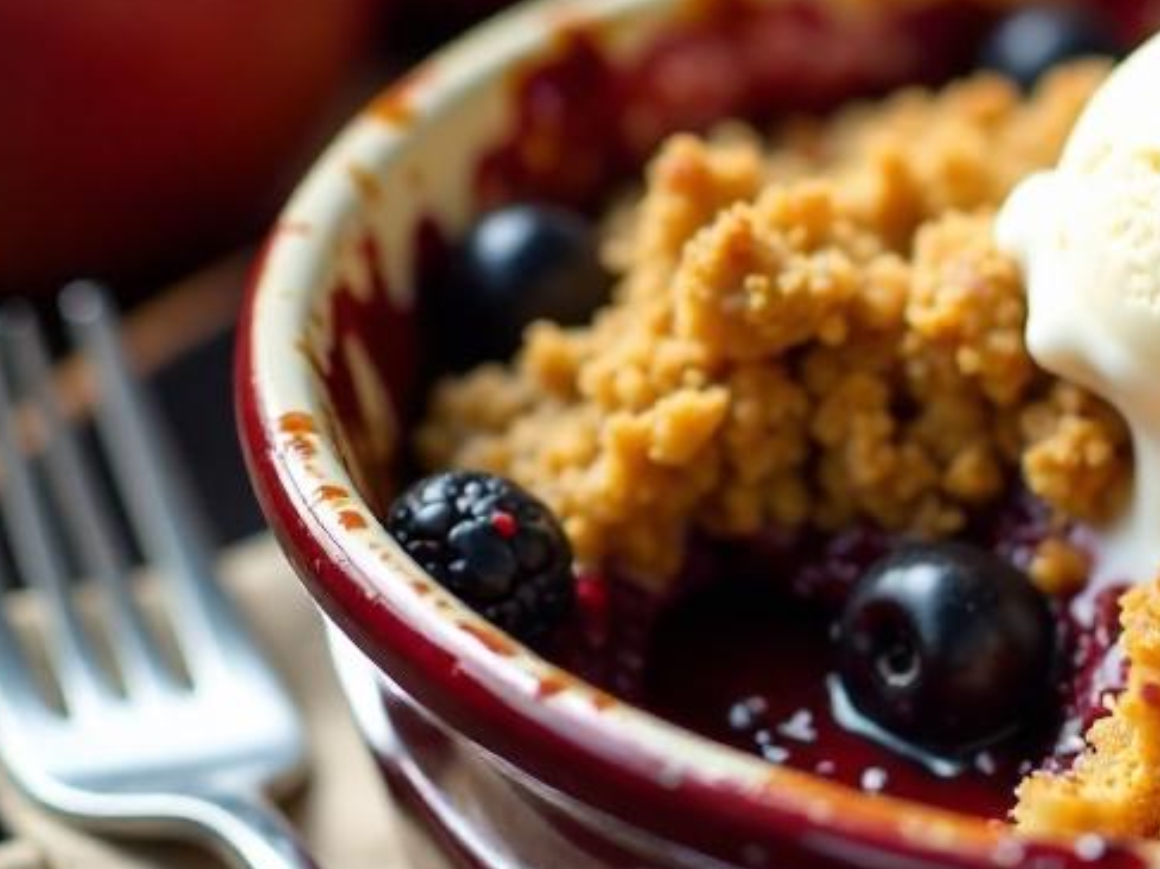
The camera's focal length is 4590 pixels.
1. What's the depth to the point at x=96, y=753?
366 millimetres
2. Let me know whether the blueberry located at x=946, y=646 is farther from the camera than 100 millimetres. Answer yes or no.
yes
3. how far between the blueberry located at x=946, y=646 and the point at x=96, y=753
77 millimetres
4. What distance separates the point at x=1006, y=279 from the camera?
352 millimetres
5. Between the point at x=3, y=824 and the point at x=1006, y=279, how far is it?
91 millimetres
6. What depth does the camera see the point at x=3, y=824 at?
364 millimetres
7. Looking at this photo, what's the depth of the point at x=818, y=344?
353 millimetres
